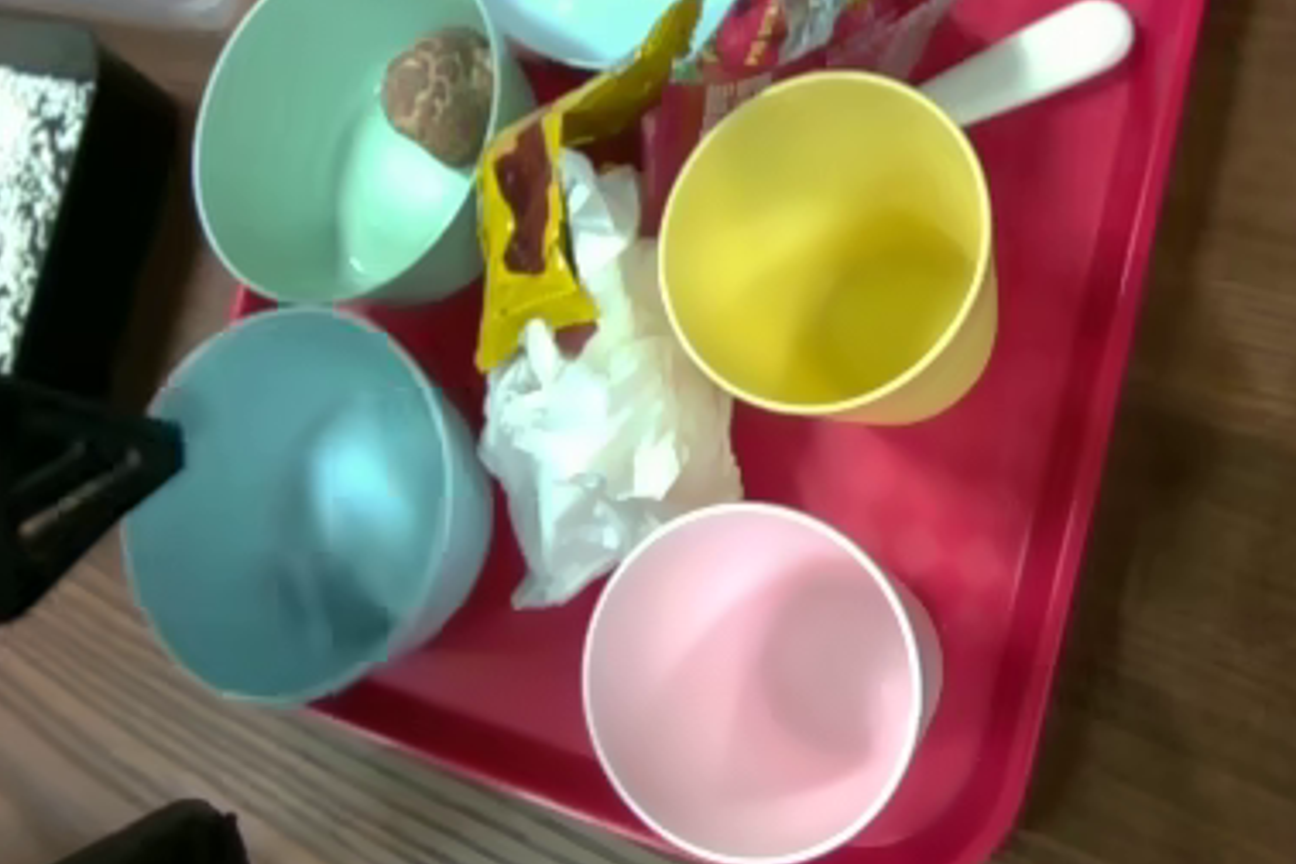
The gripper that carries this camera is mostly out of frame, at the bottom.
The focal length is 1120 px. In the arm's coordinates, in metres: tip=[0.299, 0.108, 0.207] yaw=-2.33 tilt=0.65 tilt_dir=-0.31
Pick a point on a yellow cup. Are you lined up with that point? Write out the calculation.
Yellow cup: pixel (828, 217)
Where the gripper would land if it went straight down: (1010, 703)
Gap right in the image ≈ -0.040 m
Gap up in the image ≈ 0.125 m
Image right, in the arm's axes = (cos(yaw), sin(yaw)) = (cos(-2.33), sin(-2.33)) = (-0.688, -0.725)
Image up, in the arm's axes = (-sin(yaw), cos(yaw)) = (0.725, -0.688)
Move = gap right × image right + gap up × image up = -0.040 × (-0.688, -0.725) + 0.125 × (0.725, -0.688) = (0.118, -0.057) m
Goal = tip + move = (0.299, 0.108) + (0.118, -0.057) = (0.417, 0.051) m
Distance to move = √(0.118² + (-0.057)²) = 0.131 m
Lined up (within 0.02 m)? 0.131 ≥ 0.02, so no
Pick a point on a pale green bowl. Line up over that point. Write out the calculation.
Pale green bowl: pixel (334, 204)
Where the gripper would land if it went straight down: (1010, 703)
Gap right in the image ≈ -0.234 m
Gap up in the image ≈ 0.167 m
Image right, in the arm's axes = (cos(yaw), sin(yaw)) = (cos(-2.33), sin(-2.33)) = (-0.688, -0.725)
Image up, in the arm's axes = (-sin(yaw), cos(yaw)) = (0.725, -0.688)
Move = gap right × image right + gap up × image up = -0.234 × (-0.688, -0.725) + 0.167 × (0.725, -0.688) = (0.282, 0.055) m
Goal = tip + move = (0.299, 0.108) + (0.282, 0.055) = (0.581, 0.163) m
Distance to move = √(0.282² + 0.055²) = 0.287 m
Lined up to begin with (within 0.02 m)? 0.287 ≥ 0.02, so no
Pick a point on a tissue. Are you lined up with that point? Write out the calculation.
Tissue: pixel (608, 433)
Where the gripper would land if it went straight down: (1010, 703)
Gap right in the image ≈ -0.098 m
Gap up in the image ≈ 0.068 m
Image right, in the arm's axes = (cos(yaw), sin(yaw)) = (cos(-2.33), sin(-2.33)) = (-0.688, -0.725)
Image up, in the arm's axes = (-sin(yaw), cos(yaw)) = (0.725, -0.688)
Move = gap right × image right + gap up × image up = -0.098 × (-0.688, -0.725) + 0.068 × (0.725, -0.688) = (0.117, 0.024) m
Goal = tip + move = (0.299, 0.108) + (0.117, 0.024) = (0.416, 0.132) m
Distance to move = √(0.117² + 0.024²) = 0.119 m
Lined up (within 0.02 m)? 0.119 ≥ 0.02, so no
